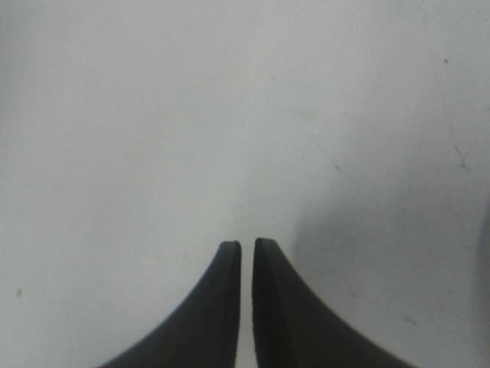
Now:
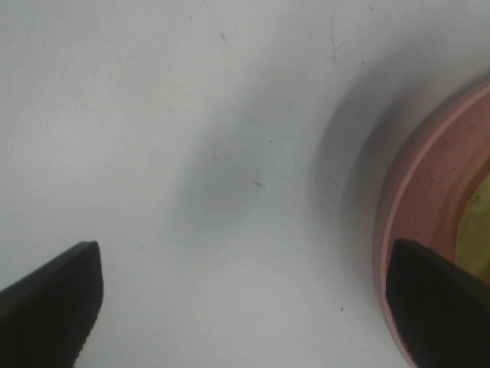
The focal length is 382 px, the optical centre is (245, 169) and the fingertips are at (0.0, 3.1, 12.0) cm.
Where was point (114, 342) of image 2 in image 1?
out of view
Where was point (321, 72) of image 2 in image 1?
[454, 183]
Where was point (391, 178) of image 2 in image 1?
out of view
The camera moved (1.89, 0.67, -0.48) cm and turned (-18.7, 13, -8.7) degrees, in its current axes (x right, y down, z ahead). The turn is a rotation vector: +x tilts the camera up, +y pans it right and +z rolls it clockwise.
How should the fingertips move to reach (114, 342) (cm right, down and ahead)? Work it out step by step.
In image 1: out of view, so can't triangulate
Depth by eye ≈ 22.9 cm
Right of the camera ≈ -7.7 cm
Down from the camera ≈ 10.3 cm
Offset = (right, down, depth) - fingertips = (-7.7, 10.3, 22.9) - (0.0, 3.1, 12.0) = (-7.7, 7.2, 10.9) cm
Would the fingertips close on that exact spot? no
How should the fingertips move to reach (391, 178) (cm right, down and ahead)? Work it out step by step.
In image 1: out of view, so can't triangulate
Depth by eye ≈ 21.9 cm
Right of the camera = (x - centre x) × depth / focal length = (391 - 245) × 21.9 / 382 = 8.4 cm
Down from the camera = (y - centre y) × depth / focal length = (178 - 169) × 21.9 / 382 = 0.5 cm
Offset = (right, down, depth) - fingertips = (8.4, 0.5, 21.9) - (0.0, 3.1, 12.0) = (8.4, -2.6, 9.9) cm
Would the fingertips close on that exact spot? no
